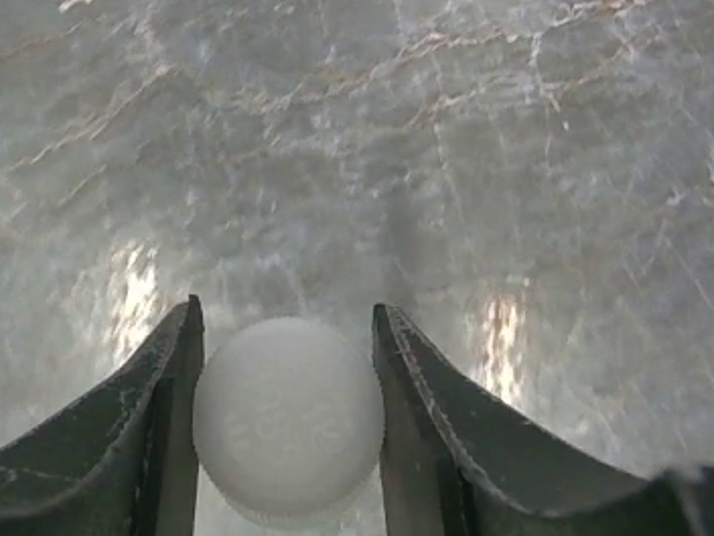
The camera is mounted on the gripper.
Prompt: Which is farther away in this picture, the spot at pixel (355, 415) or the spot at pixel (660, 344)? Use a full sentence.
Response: When the spot at pixel (355, 415) and the spot at pixel (660, 344) are compared by camera distance, the farther is the spot at pixel (660, 344).

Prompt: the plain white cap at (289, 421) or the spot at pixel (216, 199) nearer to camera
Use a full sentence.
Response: In this photo, of the plain white cap at (289, 421) and the spot at pixel (216, 199), the one closer to the camera is the plain white cap at (289, 421).

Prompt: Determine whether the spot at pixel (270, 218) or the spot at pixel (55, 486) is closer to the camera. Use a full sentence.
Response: When the spot at pixel (270, 218) and the spot at pixel (55, 486) are compared by distance to the camera, the closer is the spot at pixel (55, 486).

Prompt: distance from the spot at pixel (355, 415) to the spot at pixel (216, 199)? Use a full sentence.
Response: Measured point to point, the spot at pixel (355, 415) and the spot at pixel (216, 199) are 122 millimeters apart.

